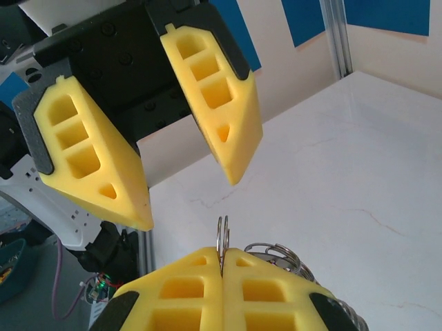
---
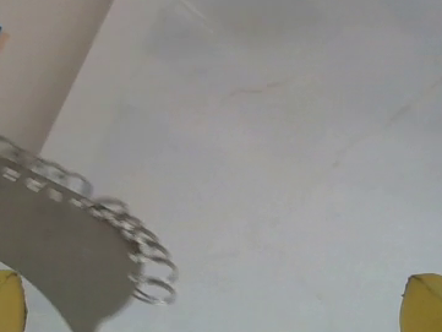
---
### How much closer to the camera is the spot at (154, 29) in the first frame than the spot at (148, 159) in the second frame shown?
0.420 metres

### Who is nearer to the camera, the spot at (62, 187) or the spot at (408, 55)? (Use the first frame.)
the spot at (62, 187)

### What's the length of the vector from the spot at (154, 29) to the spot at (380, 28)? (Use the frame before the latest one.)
0.697 metres

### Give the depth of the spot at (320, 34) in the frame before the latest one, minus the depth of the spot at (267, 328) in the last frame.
0.407 metres

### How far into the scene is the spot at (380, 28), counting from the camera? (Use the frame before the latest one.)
0.628 metres

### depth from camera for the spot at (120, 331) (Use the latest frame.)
0.466 metres

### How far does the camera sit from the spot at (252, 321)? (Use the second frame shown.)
0.367 metres

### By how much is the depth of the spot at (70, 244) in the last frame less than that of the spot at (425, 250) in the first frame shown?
0.206 metres

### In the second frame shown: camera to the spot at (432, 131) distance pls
0.324 metres

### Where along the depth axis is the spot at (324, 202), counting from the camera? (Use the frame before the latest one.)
0.511 metres

